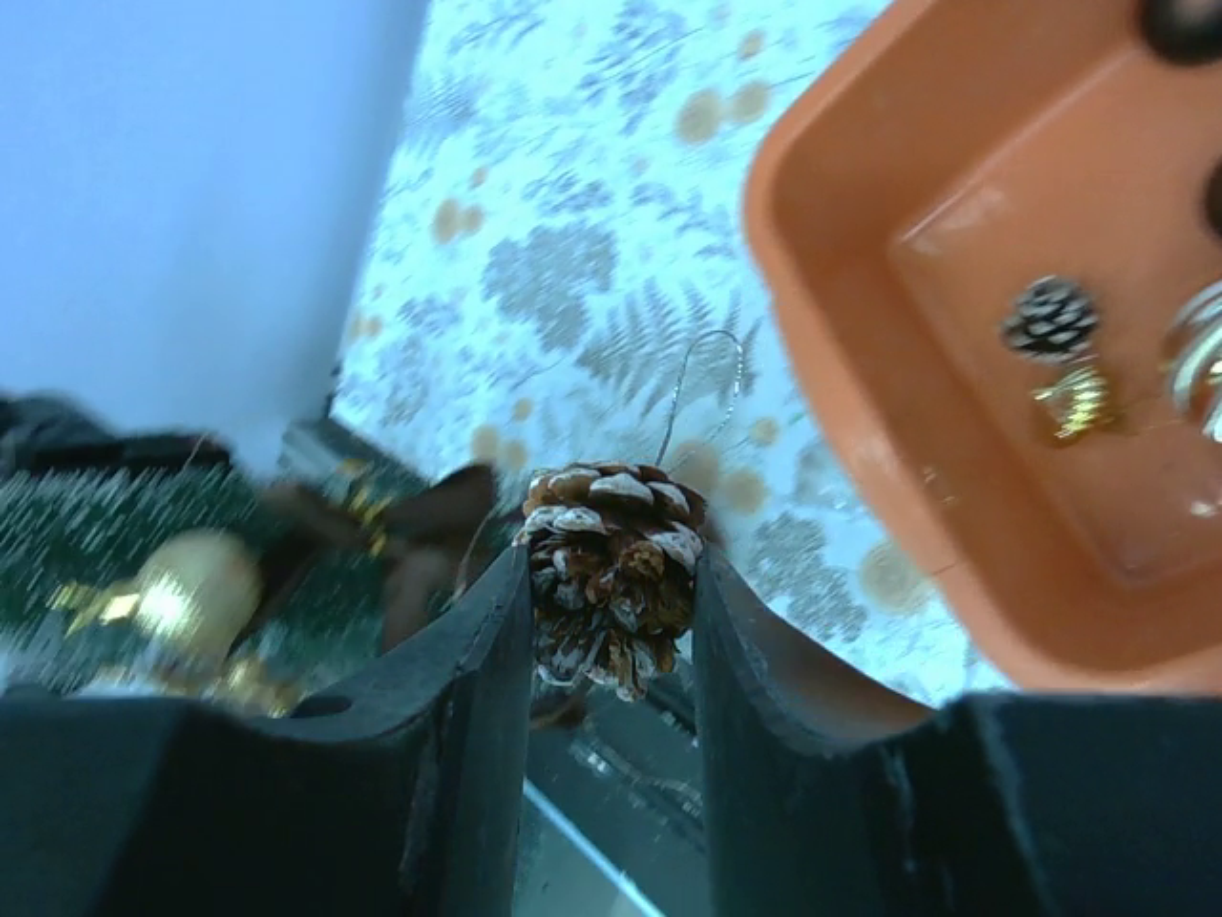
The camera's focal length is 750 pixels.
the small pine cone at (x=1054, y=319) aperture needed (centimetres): 3.5
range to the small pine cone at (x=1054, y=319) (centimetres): 32.6
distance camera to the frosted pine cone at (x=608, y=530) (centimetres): 13.2
